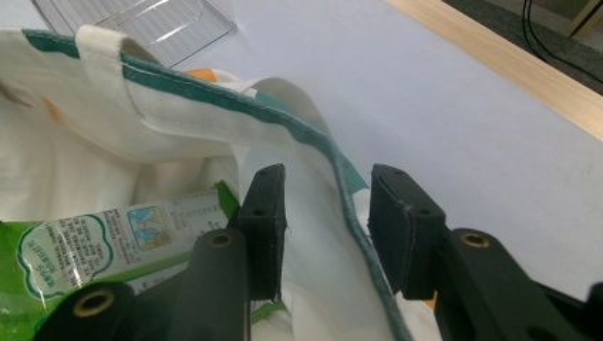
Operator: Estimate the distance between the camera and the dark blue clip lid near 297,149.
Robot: I can't see the dark blue clip lid here.
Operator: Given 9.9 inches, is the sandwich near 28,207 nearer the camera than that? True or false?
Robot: I don't see a sandwich.
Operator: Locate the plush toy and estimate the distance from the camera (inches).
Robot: The camera can't see the plush toy from here.
